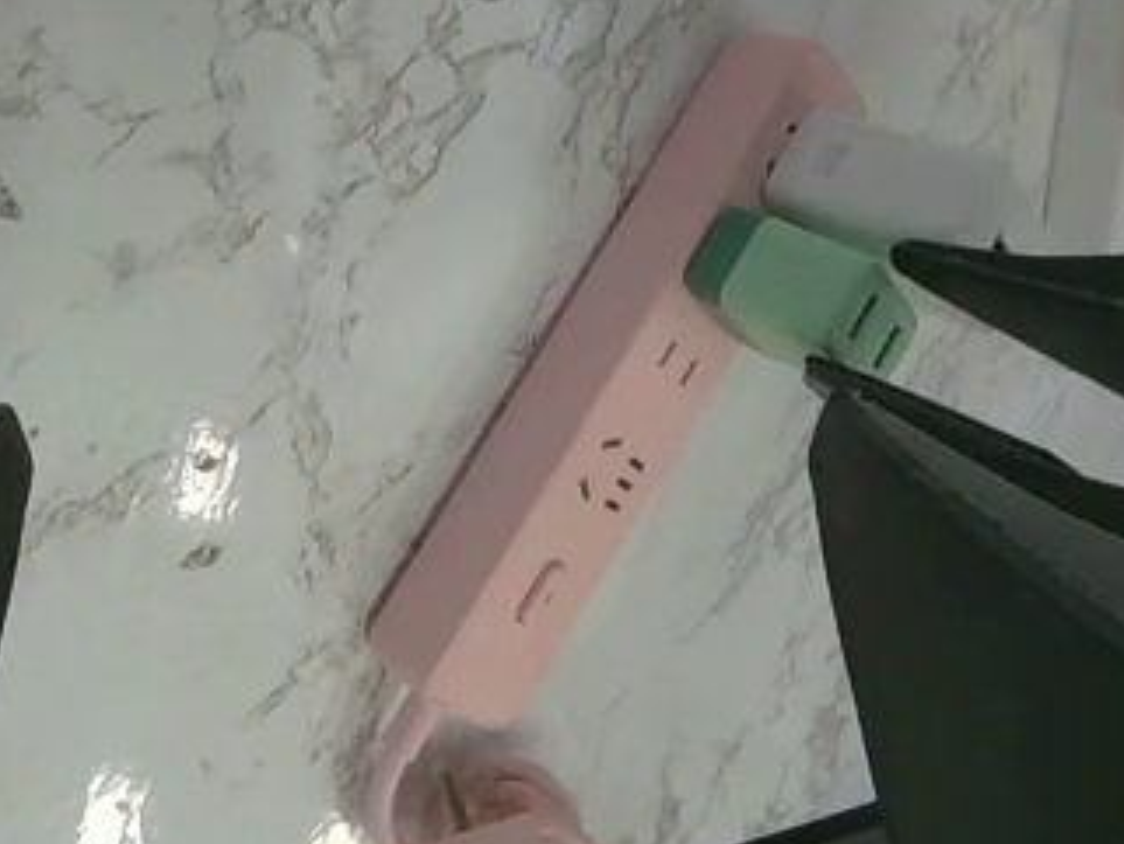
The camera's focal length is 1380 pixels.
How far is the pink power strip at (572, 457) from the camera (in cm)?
36.1
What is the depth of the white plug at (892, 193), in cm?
34.2
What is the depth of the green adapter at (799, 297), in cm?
34.6
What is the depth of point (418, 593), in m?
0.352
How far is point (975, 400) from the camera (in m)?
0.553
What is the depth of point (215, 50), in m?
0.281
